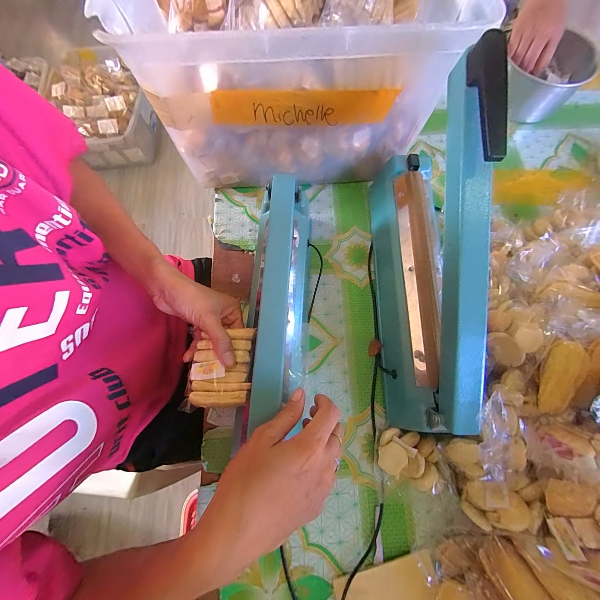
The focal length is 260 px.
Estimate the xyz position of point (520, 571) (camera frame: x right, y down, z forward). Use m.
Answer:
(0.219, 0.269, 0.254)

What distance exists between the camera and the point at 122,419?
0.865 feet

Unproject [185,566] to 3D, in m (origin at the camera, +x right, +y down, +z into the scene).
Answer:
(-0.074, 0.172, 0.165)

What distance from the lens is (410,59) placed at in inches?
10.67

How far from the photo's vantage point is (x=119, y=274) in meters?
0.33

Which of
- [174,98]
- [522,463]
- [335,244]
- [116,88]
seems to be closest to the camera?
[522,463]

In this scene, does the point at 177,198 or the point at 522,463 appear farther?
the point at 177,198

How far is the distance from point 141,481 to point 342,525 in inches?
15.16

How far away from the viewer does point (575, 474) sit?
0.793 feet

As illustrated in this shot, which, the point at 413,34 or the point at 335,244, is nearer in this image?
the point at 413,34

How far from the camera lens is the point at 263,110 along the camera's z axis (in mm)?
321

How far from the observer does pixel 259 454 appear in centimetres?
19.0

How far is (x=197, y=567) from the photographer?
16.3cm

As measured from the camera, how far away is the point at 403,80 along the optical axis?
0.987 ft

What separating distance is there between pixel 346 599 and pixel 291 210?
0.46 meters

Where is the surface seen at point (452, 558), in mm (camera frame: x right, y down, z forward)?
(170, 288, 286)

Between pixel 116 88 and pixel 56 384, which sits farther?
pixel 116 88

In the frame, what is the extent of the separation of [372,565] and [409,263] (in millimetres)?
370

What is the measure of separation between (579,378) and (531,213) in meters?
0.31

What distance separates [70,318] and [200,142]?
0.939 feet

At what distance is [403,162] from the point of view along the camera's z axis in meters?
0.38

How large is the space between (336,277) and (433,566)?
0.38 metres

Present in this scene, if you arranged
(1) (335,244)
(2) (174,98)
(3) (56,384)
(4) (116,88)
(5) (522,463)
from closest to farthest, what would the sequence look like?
(3) (56,384), (5) (522,463), (2) (174,98), (1) (335,244), (4) (116,88)
